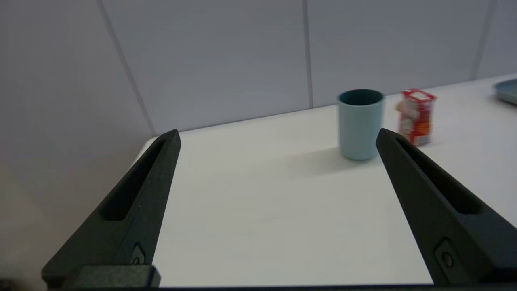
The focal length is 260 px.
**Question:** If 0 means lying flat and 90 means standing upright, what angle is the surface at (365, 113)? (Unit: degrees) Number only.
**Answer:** 83

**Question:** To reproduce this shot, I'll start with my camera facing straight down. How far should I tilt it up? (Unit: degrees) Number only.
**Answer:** 60

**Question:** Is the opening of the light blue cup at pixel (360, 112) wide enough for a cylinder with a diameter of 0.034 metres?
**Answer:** Yes.

